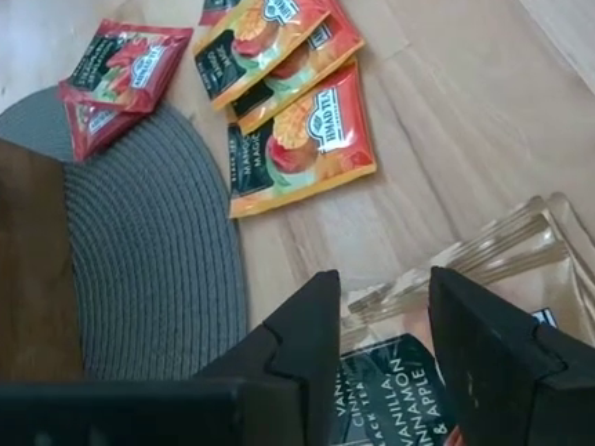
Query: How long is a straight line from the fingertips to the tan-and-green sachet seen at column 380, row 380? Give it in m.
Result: 0.073 meters.
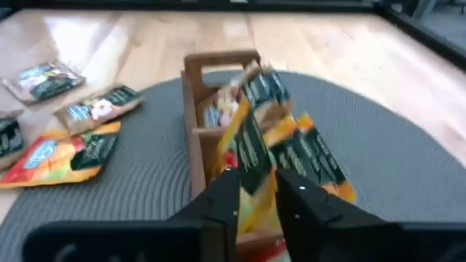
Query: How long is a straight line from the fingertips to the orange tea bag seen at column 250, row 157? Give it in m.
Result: 0.022 meters.
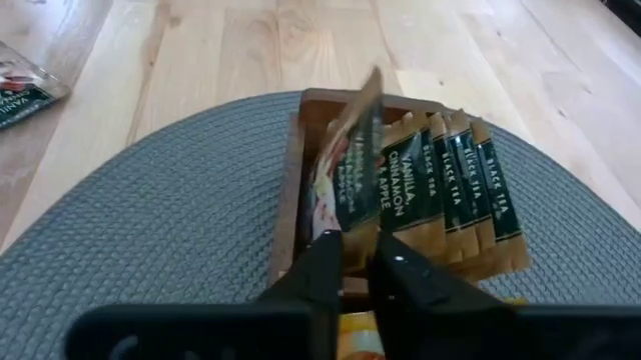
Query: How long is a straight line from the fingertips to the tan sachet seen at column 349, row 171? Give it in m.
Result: 0.024 meters.
